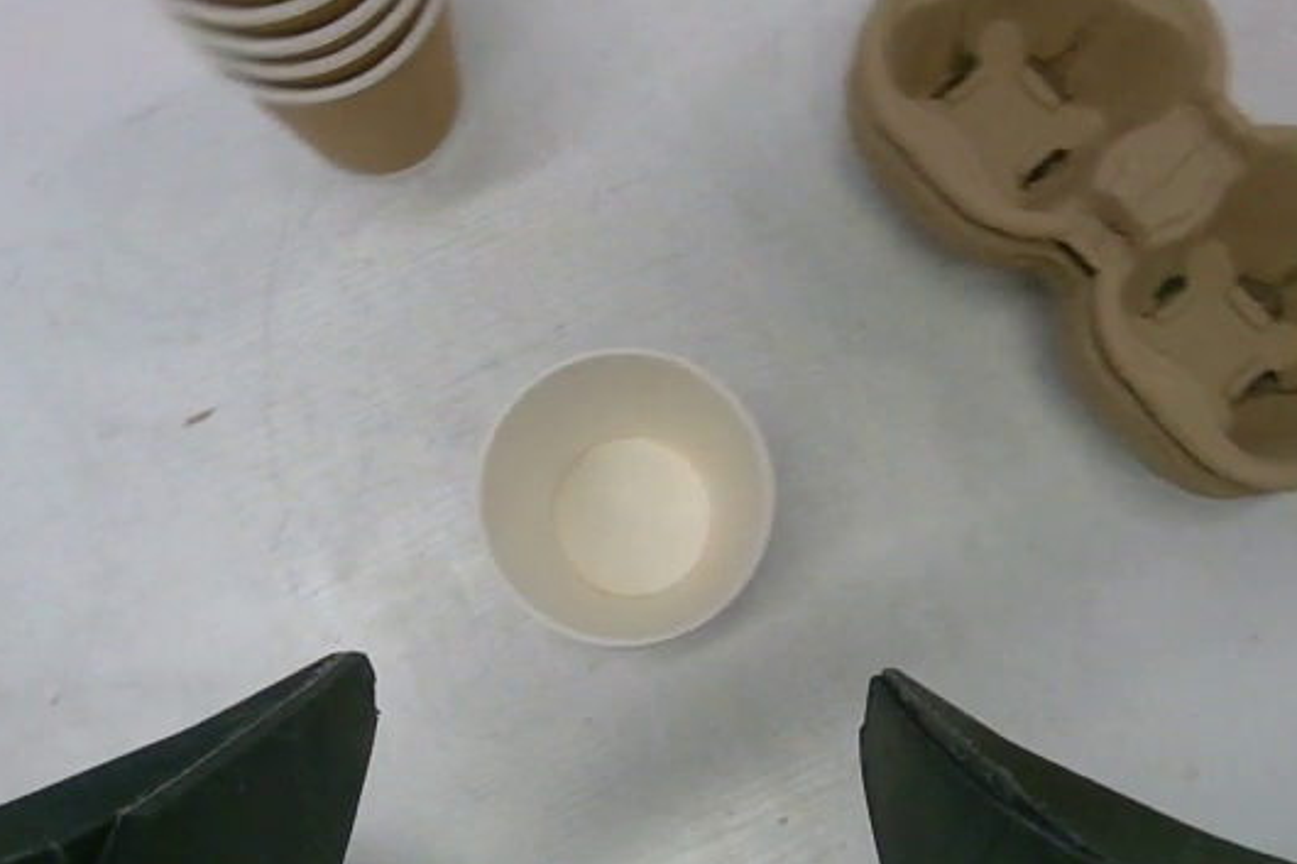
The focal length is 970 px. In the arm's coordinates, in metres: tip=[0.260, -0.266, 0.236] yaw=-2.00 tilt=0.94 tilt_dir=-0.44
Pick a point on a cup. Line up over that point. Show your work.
Cup: pixel (627, 493)
Where the gripper would land: (638, 645)
Gap right in the picture ~ -0.005 m
Gap up in the picture ~ 0.058 m
Picture right, in the arm's axes = (cos(yaw), sin(yaw)) = (cos(-2.00), sin(-2.00)) = (-0.416, -0.909)
Picture up, in the arm's axes = (-sin(yaw), cos(yaw)) = (0.909, -0.416)
Move = gap right * picture right + gap up * picture up = -0.005 * (-0.416, -0.909) + 0.058 * (0.909, -0.416) = (0.055, -0.020) m
Target = tip + move = (0.260, -0.266) + (0.055, -0.020) = (0.315, -0.286) m
Length of the move = sqrt(0.055**2 + (-0.020)**2) = 0.059 m
Lined up already (within 0.02 m)? 0.059 >= 0.02, so no
